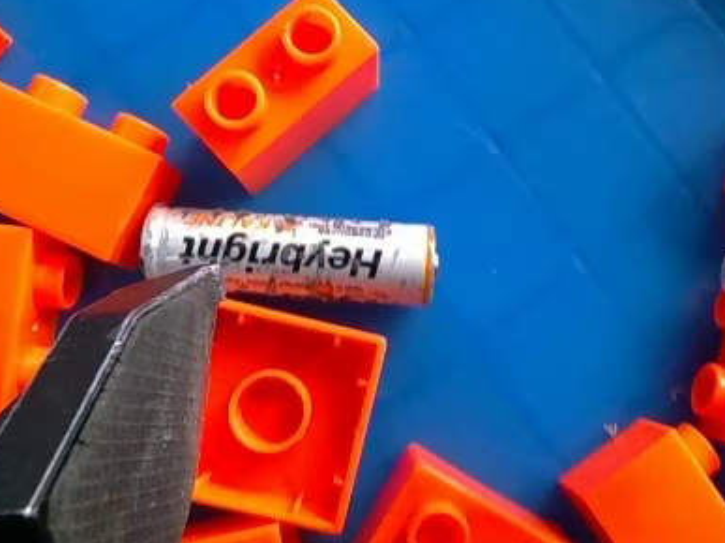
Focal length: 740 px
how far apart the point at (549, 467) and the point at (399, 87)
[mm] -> around 70 millimeters
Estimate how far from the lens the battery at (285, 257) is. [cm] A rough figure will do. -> around 11 centimeters
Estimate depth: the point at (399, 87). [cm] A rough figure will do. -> around 13 centimeters
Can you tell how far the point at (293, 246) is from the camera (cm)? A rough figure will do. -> around 11 centimeters
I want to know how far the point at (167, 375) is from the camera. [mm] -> around 82 millimeters
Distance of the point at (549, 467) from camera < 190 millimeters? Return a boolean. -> true
